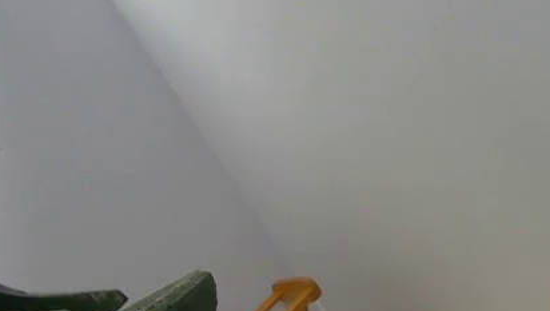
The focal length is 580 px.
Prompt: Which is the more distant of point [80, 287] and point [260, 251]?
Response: point [260, 251]

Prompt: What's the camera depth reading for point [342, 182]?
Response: approx. 91.6 cm

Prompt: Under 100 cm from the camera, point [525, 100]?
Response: yes

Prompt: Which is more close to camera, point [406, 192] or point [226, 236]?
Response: point [406, 192]

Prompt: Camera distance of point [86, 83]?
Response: approx. 97.4 cm

